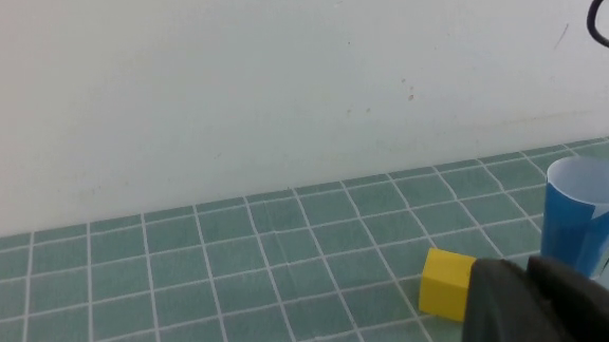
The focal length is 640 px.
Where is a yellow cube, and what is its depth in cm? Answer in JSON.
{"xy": [447, 283], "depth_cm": 51.2}
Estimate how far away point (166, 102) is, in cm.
60.7
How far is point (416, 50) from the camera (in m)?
0.648
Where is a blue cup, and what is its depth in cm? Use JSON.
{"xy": [577, 220], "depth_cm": 43.7}
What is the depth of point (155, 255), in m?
0.610
